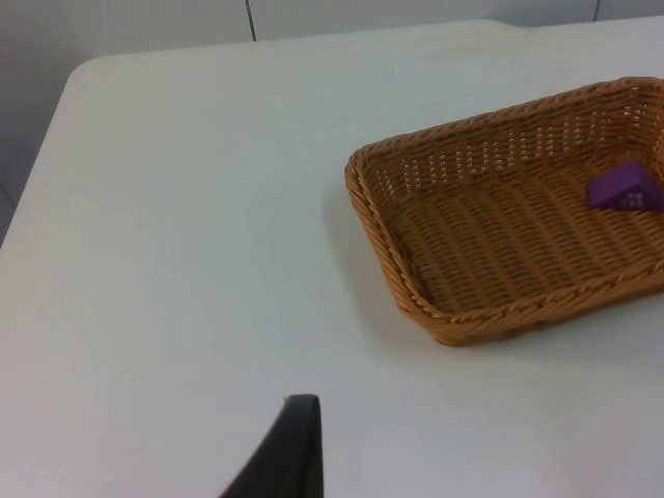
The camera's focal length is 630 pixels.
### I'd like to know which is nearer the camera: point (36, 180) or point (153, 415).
point (153, 415)

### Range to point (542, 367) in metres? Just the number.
0.455

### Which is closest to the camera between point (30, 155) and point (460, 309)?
point (460, 309)

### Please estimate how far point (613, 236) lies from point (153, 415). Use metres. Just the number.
0.384

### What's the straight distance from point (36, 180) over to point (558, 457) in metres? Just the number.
0.539

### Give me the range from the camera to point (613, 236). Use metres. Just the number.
0.522

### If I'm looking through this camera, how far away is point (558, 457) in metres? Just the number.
0.411

